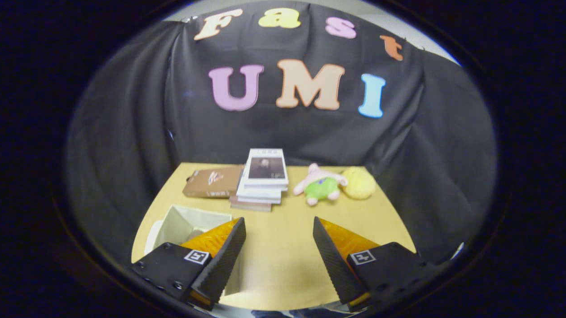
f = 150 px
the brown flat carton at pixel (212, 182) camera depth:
577 millimetres
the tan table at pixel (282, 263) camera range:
337 millimetres
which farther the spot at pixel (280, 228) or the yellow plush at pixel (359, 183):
The yellow plush at pixel (359, 183)
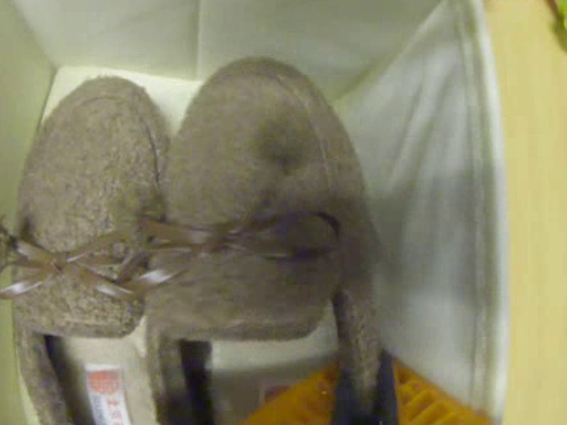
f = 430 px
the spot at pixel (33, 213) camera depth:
149 millimetres
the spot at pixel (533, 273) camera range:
311 millimetres
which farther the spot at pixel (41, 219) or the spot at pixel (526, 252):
The spot at pixel (526, 252)
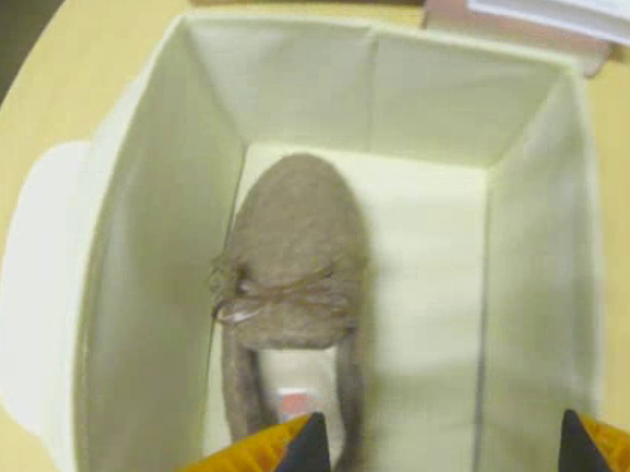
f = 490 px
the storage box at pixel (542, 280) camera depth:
219 millimetres
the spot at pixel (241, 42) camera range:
246 millimetres
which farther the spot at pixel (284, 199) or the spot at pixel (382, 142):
The spot at pixel (382, 142)
